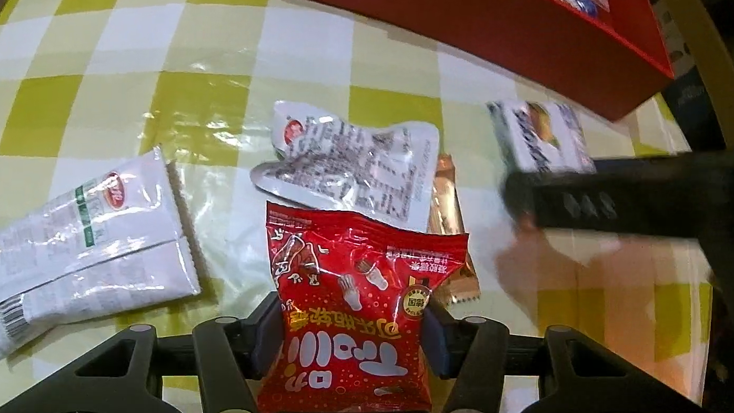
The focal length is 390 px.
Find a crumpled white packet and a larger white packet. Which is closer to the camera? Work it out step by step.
Crumpled white packet: pixel (354, 167), depth ≈ 18.5 cm
Larger white packet: pixel (86, 246), depth ≈ 15.0 cm
Comparison: 15.0 < 18.5
Answer: larger white packet
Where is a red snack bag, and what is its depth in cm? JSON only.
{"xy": [354, 278], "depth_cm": 13.9}
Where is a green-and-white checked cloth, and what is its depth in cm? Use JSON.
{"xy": [144, 40], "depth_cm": 20.0}
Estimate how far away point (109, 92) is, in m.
0.19
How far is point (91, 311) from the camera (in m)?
0.14
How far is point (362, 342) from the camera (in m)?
0.13
